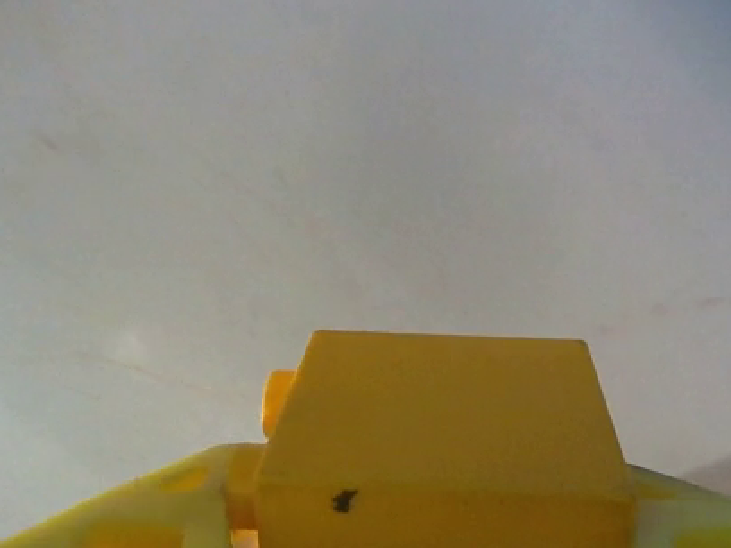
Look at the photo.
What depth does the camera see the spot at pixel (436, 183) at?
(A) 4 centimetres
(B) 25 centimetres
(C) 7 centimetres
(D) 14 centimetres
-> D
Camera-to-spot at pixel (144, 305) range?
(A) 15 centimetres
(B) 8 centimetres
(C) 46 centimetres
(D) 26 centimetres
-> A
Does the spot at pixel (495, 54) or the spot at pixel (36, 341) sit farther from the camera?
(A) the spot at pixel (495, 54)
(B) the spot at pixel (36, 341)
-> B
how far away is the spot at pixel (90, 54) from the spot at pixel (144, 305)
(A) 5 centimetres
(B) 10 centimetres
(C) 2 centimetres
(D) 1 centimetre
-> A
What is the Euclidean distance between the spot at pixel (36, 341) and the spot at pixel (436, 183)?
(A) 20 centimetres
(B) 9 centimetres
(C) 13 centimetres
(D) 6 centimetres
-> B
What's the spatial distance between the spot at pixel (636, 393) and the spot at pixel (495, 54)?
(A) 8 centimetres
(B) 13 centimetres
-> A
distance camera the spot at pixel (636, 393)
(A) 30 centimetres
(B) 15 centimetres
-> B
